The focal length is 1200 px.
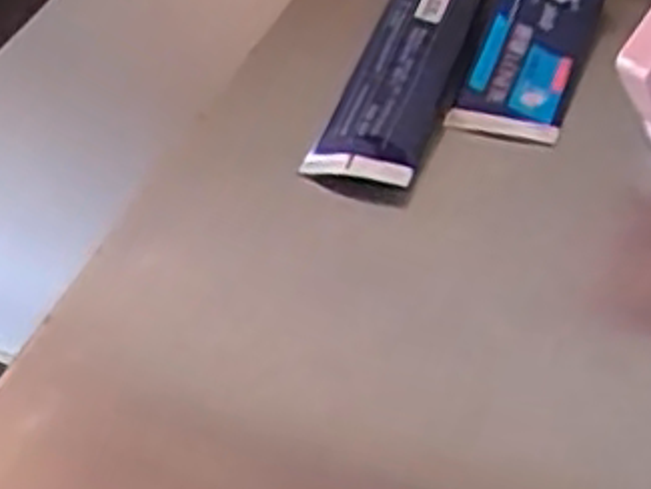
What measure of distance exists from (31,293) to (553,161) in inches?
30.98

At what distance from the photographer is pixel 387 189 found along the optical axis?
524 mm

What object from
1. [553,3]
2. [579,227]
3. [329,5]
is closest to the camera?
[579,227]

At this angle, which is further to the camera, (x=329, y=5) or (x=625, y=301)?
(x=329, y=5)

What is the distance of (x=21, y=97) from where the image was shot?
106.9 centimetres

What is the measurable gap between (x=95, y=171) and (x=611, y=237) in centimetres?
65.0

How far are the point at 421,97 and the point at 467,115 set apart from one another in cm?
3.5

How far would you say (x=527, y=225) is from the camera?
0.54 meters

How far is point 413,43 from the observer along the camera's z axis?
58.3 cm

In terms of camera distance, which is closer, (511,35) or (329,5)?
(511,35)

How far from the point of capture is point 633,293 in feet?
1.83

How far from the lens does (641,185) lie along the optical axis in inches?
20.53

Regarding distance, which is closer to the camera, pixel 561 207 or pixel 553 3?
pixel 561 207

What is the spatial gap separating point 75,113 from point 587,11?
563mm

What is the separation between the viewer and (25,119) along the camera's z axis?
1.08m

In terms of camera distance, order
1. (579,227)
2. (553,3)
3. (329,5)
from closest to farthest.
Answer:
(579,227), (553,3), (329,5)

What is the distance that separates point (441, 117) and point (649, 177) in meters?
0.10

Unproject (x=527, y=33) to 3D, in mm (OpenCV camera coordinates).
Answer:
(98, -102, 581)

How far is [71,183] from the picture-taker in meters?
1.11

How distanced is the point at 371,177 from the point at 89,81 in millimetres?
551

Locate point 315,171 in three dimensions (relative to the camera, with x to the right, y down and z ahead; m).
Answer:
(-0.004, -0.032, 0.542)

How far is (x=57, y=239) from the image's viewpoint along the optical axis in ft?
3.81

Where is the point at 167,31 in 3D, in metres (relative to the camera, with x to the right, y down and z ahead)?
(-0.123, -0.166, 0.972)
